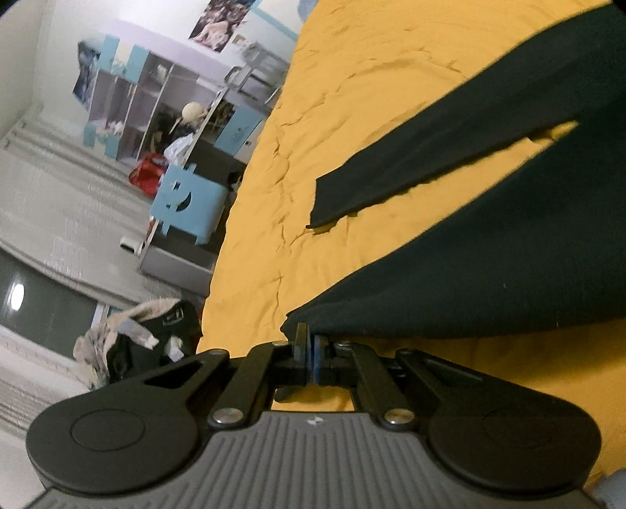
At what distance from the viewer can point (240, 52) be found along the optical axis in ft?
5.307

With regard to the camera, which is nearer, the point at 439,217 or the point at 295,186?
the point at 439,217

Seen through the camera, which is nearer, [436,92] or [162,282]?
[436,92]

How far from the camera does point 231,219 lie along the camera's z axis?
60.8 cm

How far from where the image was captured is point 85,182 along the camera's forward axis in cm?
184.1

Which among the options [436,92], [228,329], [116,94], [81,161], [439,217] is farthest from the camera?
[81,161]

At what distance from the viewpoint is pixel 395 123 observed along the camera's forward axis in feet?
1.181

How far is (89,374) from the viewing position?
138.5cm

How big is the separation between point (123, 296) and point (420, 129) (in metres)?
2.220

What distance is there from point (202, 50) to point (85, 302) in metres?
2.057

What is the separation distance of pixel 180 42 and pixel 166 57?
0.257 m

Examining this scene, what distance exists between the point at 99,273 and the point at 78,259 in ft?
0.693

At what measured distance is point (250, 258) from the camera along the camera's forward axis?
475 mm

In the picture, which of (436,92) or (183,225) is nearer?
(436,92)

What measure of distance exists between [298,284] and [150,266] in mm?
1998

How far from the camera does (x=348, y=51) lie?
615 millimetres

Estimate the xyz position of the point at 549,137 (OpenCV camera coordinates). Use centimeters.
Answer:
(19.4, -10.2, 16.5)

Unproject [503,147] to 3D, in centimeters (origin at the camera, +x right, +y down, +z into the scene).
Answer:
(16.5, -9.9, 20.1)

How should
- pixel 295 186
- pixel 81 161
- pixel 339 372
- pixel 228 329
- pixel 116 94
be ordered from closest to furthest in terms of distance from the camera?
pixel 339 372
pixel 228 329
pixel 295 186
pixel 116 94
pixel 81 161

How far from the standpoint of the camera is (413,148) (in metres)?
0.299

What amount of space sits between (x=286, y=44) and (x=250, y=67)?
0.421 meters

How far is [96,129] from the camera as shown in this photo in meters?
1.769

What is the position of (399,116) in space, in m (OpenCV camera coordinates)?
(0.119, -0.202, 0.360)
